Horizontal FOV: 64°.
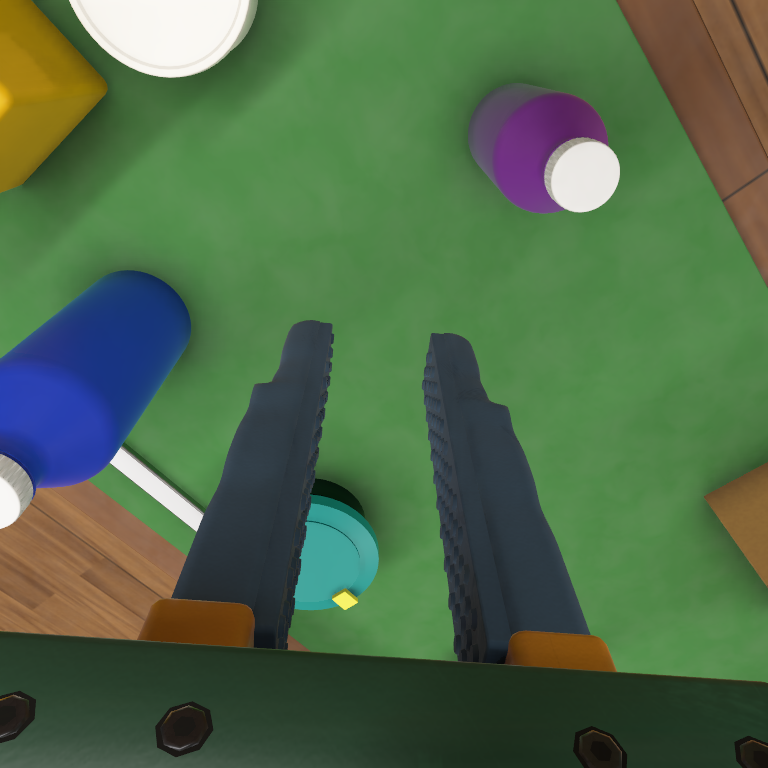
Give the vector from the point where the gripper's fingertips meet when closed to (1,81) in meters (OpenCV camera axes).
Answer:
(-0.231, -0.176, 0.202)

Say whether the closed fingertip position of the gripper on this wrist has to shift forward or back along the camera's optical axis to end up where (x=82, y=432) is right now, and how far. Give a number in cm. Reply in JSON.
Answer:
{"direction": "forward", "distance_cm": 24.4}

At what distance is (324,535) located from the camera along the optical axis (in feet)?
2.123

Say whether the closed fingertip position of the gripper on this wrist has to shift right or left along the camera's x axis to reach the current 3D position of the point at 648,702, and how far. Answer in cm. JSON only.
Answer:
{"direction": "right", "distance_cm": 2.7}

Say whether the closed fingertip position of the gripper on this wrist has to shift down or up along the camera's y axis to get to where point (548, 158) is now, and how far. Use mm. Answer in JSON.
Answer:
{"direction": "up", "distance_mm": 120}

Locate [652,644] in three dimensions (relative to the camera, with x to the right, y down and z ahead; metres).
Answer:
(0.368, 0.357, 0.835)

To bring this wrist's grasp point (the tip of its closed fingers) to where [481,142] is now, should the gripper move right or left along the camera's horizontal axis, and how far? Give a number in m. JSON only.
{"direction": "right", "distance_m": 0.073}

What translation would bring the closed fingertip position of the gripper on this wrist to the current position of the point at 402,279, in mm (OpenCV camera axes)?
(19, -92, 415)

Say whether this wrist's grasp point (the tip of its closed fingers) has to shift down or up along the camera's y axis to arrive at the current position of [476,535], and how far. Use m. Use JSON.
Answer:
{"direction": "down", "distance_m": 0.032}

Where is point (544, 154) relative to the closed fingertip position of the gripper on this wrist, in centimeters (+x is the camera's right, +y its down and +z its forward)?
(9.7, -12.8, 19.3)

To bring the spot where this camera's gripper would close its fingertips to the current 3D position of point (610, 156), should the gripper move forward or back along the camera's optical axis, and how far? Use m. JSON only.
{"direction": "forward", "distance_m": 0.159}

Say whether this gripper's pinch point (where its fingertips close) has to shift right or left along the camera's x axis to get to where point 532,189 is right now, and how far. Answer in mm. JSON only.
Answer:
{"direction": "right", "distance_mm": 95}

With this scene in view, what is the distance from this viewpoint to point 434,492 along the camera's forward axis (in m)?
0.707

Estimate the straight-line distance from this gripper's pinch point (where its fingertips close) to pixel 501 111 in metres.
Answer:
0.320

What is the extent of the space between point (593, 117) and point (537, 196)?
0.189ft

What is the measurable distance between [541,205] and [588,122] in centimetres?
5.5

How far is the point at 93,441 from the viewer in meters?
0.420

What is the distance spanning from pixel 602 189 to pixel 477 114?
0.195 meters

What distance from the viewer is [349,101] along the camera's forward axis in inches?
20.02

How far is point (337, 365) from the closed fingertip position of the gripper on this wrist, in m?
0.462
